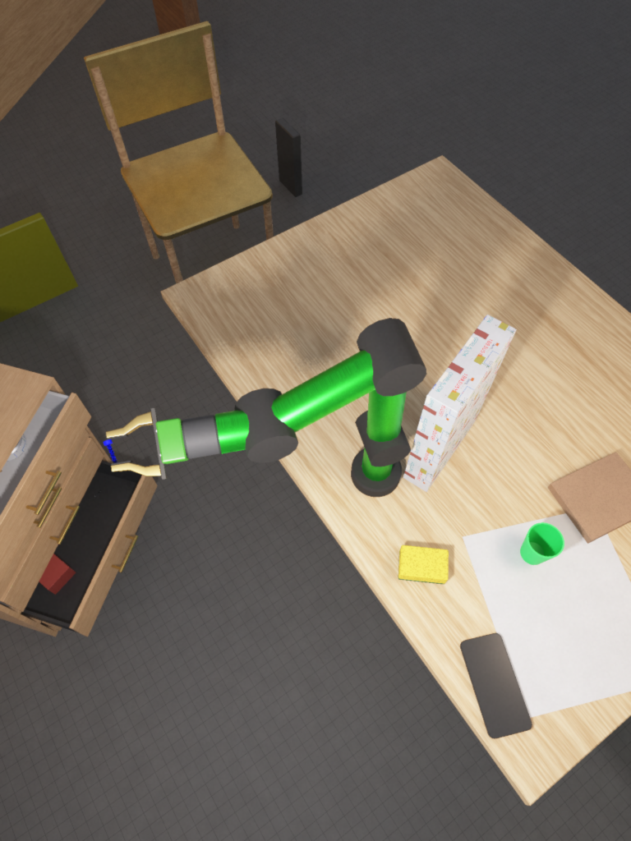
Estimate how far the cup at (541, 544) lies from the phone at (495, 686) in the physical scene. Roughly is fine.
Answer:
approx. 27 cm
Hey, which is nearer the camera, the cup at (541, 544) or the spot at pixel (233, 78)?
Answer:
the cup at (541, 544)
the depth at the phone at (495, 686)? Roughly is fine.
Answer:
approx. 103 cm
